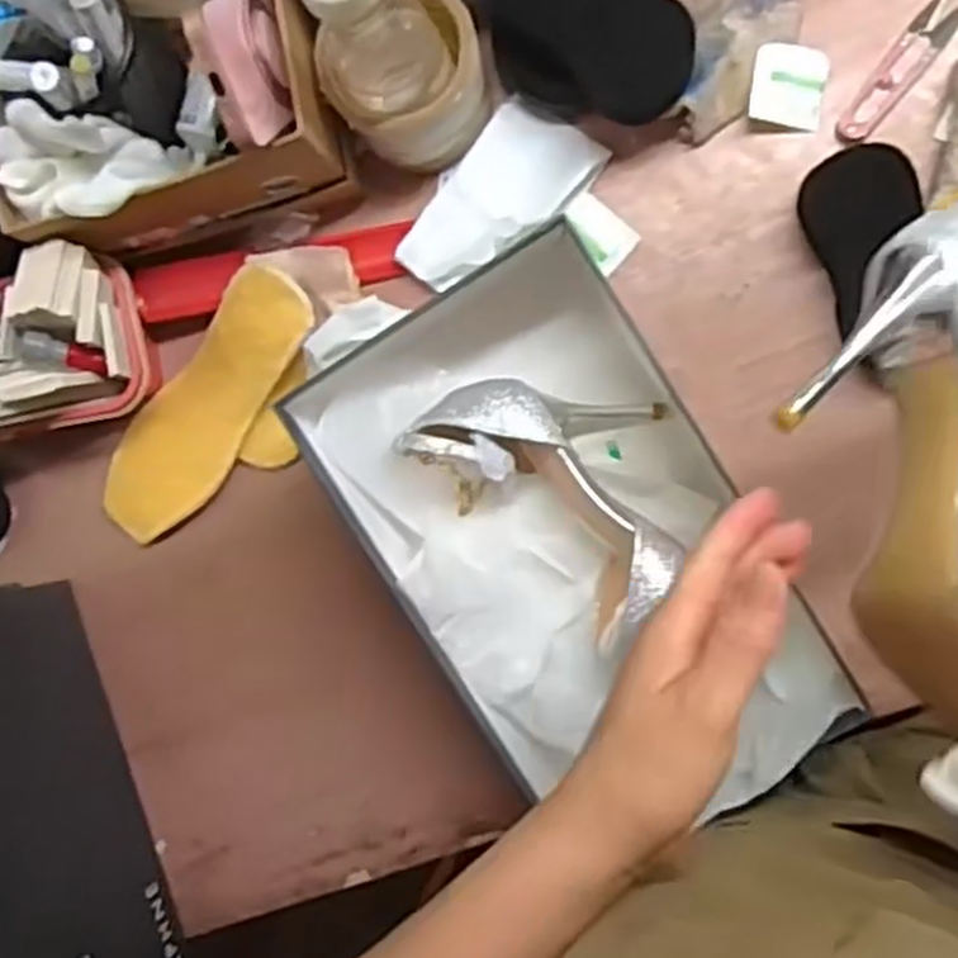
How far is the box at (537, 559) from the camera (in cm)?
54.6
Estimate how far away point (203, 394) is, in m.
0.622
